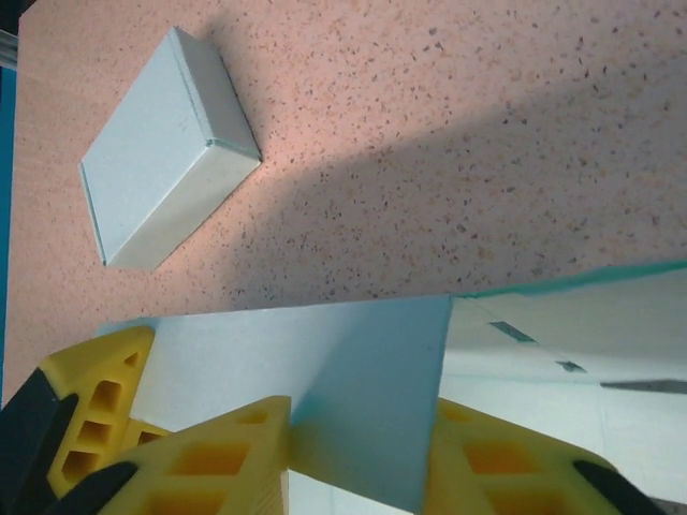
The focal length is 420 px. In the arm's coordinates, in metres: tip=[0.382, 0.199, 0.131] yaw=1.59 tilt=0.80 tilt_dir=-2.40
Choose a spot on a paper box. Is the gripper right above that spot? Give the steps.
Paper box: pixel (370, 365)
Where the gripper would land: (351, 417)
Offset right in the image ~ 0.007 m
Offset up in the image ~ 0.012 m
Image right, in the arm's axes = (cos(yaw), sin(yaw)) = (cos(1.59), sin(1.59)) = (-0.019, 1.000)
Image up, in the arm's axes = (-sin(yaw), cos(yaw)) = (-1.000, -0.019)
Move = offset right * image right + offset up * image up = 0.007 * (-0.019, 1.000) + 0.012 * (-1.000, -0.019) = (-0.012, 0.007) m
Target = tip + move = (0.382, 0.199) + (-0.012, 0.007) = (0.370, 0.206) m
Distance to move = sqrt((-0.012)**2 + 0.007**2) = 0.014 m
Lined up (within 0.02 m)? 0.014 < 0.02, so yes
